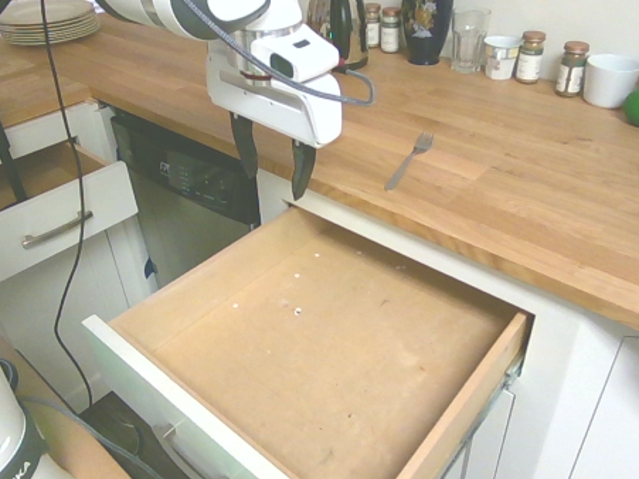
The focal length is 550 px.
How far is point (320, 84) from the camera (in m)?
0.589
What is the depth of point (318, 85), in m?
0.586
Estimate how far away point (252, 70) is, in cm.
60.0
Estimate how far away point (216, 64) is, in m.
0.675
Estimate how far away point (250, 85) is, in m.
0.654
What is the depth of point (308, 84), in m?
0.581
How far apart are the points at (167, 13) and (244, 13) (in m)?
0.068
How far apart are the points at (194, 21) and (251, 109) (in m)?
0.185
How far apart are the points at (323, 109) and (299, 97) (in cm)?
3.4
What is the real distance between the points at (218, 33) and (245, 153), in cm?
23.9
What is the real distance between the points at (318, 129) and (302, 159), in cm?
6.7
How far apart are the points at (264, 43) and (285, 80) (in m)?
0.043
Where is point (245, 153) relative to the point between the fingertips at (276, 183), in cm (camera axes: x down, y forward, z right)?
-3.9, -0.1, -4.1
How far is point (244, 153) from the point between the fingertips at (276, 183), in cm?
5.8
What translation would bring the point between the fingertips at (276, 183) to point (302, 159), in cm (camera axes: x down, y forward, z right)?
-2.7, -7.3, 3.8
